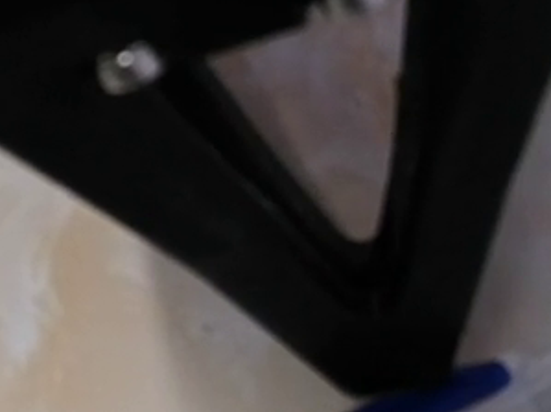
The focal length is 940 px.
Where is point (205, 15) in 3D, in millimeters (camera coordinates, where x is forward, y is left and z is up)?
(76, 6, 15)

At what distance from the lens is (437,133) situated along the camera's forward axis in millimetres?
93

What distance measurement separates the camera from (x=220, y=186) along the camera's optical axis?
0.095 metres

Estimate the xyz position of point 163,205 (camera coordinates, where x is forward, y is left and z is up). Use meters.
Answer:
(0.093, 0.011, 0.000)

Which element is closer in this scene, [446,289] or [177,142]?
[177,142]

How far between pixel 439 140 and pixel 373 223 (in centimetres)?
5.6

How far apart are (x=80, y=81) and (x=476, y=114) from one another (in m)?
0.038

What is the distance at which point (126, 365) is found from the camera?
0.131m

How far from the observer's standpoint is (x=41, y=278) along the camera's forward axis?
0.135m

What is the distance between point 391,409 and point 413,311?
17 millimetres

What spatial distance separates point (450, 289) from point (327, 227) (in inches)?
0.85

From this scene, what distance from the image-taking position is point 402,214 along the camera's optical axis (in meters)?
0.107

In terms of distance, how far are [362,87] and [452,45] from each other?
7.4 centimetres

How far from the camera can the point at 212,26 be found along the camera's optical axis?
7.7 centimetres

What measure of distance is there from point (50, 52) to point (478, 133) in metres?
0.042

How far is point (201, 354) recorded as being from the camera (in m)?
0.134

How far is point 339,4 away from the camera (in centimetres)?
7.8

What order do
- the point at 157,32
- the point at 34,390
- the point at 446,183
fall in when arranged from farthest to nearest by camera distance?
the point at 34,390 > the point at 446,183 > the point at 157,32

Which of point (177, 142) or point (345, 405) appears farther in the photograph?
point (345, 405)

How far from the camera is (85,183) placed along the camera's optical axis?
0.089 metres

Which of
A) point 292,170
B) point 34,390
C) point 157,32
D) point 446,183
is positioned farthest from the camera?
point 292,170

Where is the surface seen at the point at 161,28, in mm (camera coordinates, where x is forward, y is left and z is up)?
(76, 9, 15)

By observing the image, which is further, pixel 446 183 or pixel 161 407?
pixel 161 407
